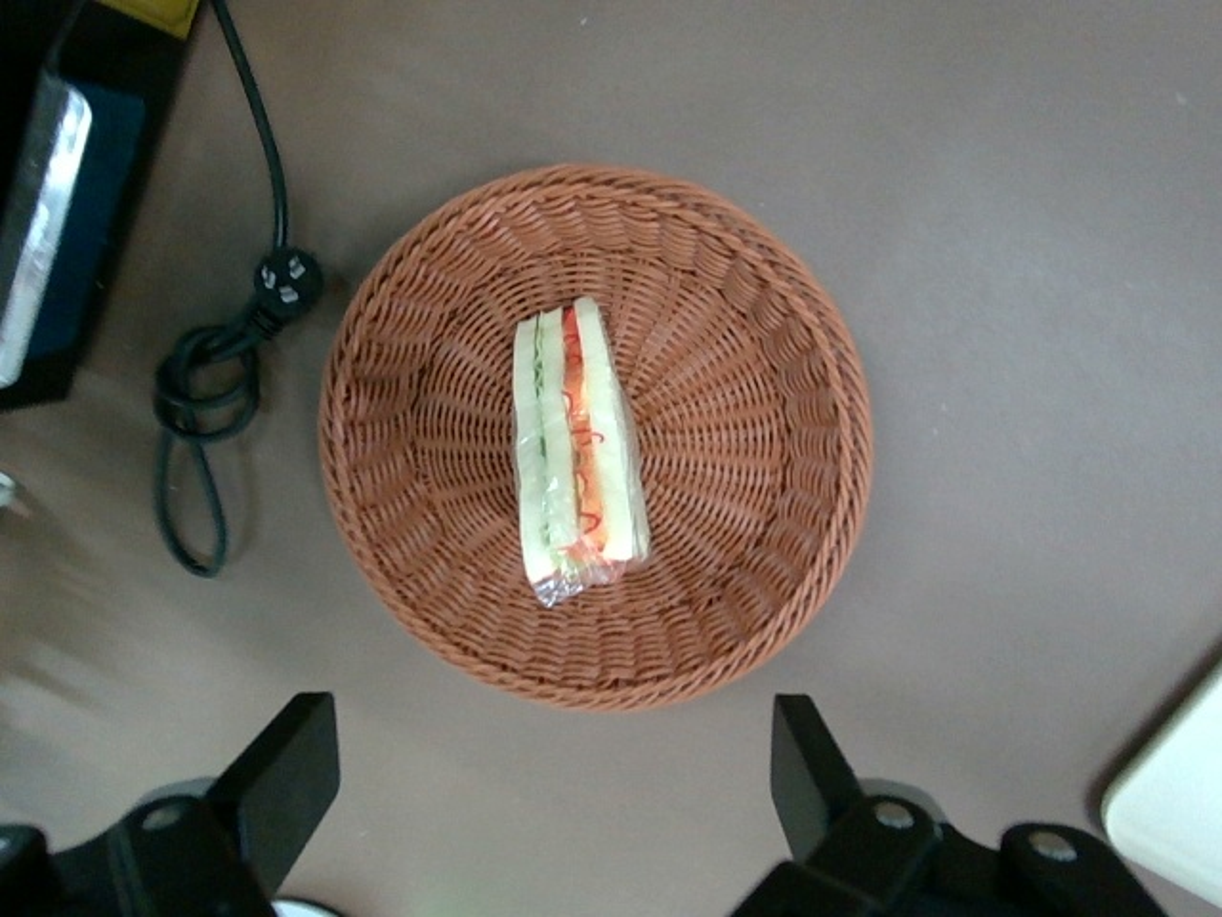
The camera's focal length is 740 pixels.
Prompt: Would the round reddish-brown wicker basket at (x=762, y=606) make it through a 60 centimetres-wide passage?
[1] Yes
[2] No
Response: 1

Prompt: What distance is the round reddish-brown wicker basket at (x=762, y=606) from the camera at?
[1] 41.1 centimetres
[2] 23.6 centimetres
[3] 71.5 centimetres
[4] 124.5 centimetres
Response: 1

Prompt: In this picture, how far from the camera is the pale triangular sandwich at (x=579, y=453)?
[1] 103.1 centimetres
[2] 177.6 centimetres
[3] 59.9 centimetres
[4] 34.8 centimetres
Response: 4

